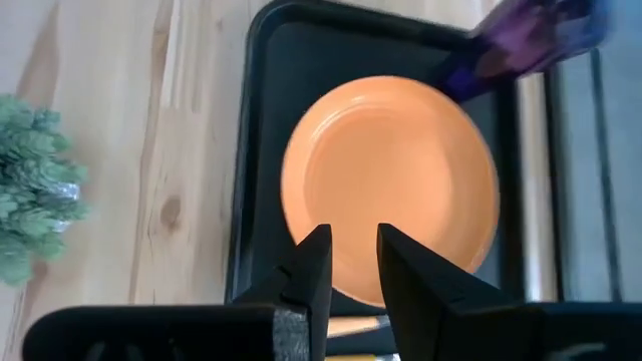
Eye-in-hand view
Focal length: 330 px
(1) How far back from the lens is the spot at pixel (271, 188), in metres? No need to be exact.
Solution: The depth is 0.35 metres.
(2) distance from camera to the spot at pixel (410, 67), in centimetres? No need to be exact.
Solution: 42 centimetres, roughly.
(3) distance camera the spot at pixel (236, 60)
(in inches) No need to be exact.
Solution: It's 14 inches away.
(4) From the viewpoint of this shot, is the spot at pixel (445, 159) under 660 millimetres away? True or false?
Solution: True
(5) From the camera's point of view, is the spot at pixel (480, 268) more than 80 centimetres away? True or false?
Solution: False
